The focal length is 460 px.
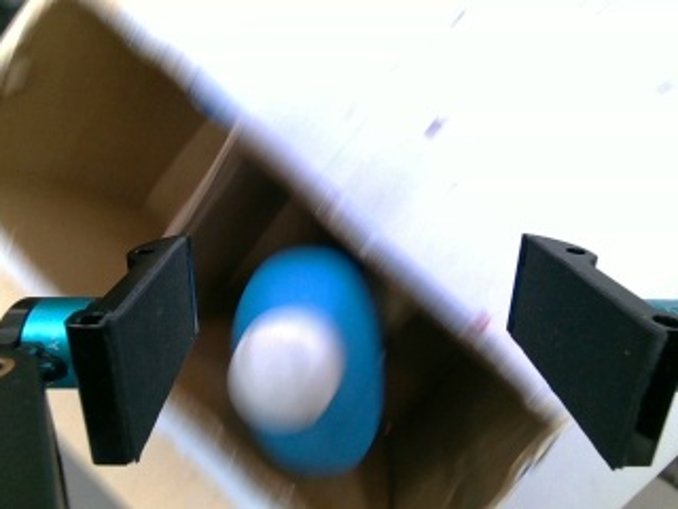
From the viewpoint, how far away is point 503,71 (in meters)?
0.311

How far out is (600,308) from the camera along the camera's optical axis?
0.268 feet

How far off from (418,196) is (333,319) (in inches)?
7.43

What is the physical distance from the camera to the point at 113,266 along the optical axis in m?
0.222

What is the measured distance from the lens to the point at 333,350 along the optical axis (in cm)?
13.8

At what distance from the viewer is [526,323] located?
0.367 feet

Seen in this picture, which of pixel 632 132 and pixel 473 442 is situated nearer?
pixel 473 442

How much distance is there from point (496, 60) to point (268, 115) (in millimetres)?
160

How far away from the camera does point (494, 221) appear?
313 millimetres

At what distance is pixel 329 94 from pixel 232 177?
17.2cm

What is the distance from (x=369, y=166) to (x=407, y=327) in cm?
11.4

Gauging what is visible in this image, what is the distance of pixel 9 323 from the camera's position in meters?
0.075

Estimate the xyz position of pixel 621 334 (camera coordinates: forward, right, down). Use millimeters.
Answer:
(76, 45, 13)

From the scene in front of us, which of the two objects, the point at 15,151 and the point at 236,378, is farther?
the point at 15,151

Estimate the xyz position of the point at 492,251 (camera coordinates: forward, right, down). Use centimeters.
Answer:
(31.3, 10.2, -0.2)

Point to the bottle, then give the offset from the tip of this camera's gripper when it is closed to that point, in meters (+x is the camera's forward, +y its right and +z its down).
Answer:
(310,365), offset (0.022, -0.012, 0.026)

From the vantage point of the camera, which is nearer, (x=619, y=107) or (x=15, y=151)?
(x=15, y=151)

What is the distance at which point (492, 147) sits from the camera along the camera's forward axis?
0.312 meters
